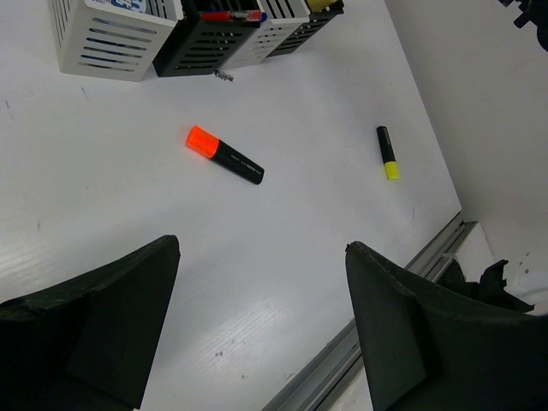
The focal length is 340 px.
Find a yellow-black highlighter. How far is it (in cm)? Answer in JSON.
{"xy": [387, 151], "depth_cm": 63.2}
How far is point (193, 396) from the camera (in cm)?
33.1
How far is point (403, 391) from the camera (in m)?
0.085
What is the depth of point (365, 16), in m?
0.710
